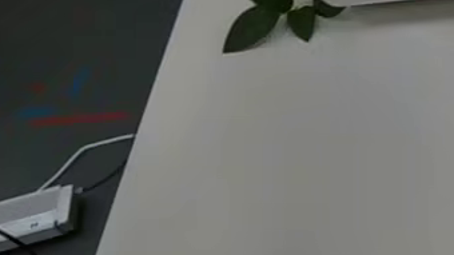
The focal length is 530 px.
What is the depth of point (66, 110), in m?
1.802
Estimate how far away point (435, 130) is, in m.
0.445
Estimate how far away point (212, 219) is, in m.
0.428
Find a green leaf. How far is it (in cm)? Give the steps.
Pixel: (251, 27)
Opposite edges: (226, 52), (269, 9)
Apparent span = √((269 - 226)² + (52 - 9)²) = 61 px
Real span ≈ 6.7 cm
Depth = focal length × real span / apparent span = 530 × 6.7 / 61 = 58.2 cm
